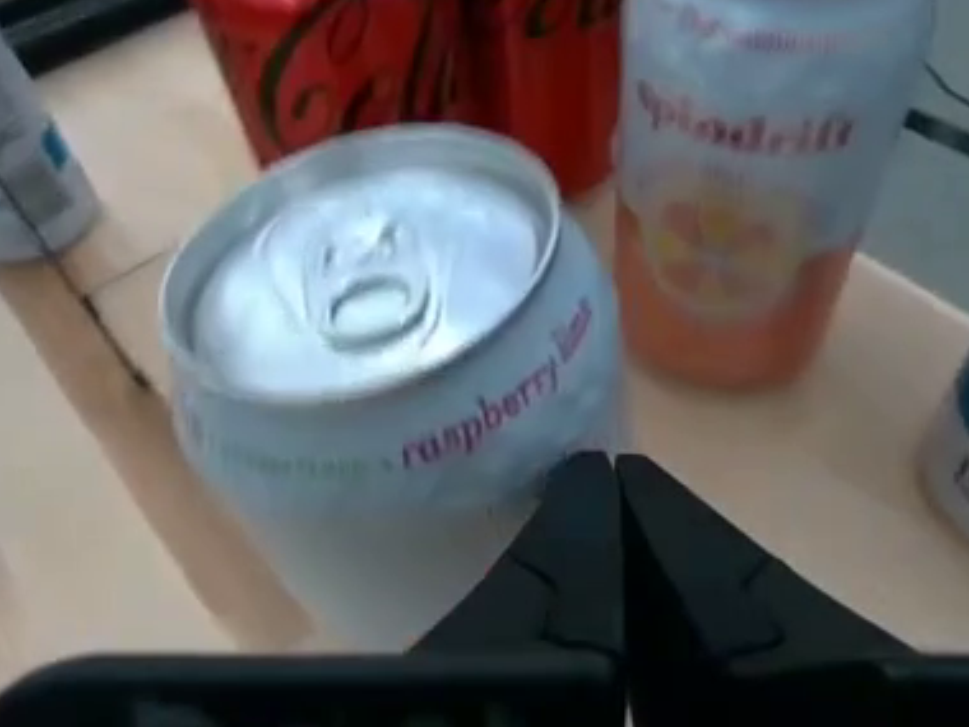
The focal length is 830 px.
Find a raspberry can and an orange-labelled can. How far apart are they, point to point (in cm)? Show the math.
Raspberry can: at (388, 371), depth ≈ 10.6 cm
Orange-labelled can: at (756, 128), depth ≈ 16.4 cm
Difference across the image ≈ 7.8 cm
Depth difference = 16.4 − 10.6 = 5.8 cm
Total distance = √(difference across the image² + depth difference²) = √(7.8² + 5.8²) = 9.7 cm
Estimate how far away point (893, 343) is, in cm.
24.4
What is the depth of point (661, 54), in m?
0.16
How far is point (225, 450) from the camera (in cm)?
11.2
